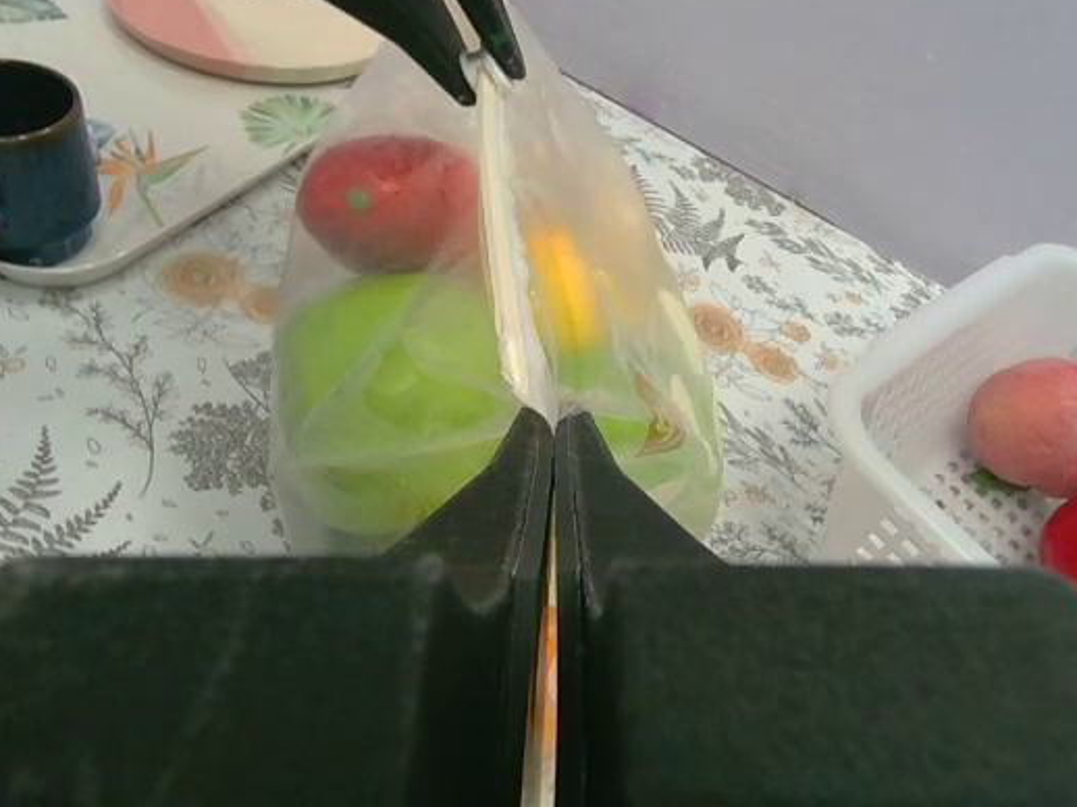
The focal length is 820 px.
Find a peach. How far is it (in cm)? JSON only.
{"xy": [1048, 421], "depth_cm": 40.7}
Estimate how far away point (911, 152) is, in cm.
59.1
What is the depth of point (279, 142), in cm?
50.7
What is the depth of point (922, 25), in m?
0.548
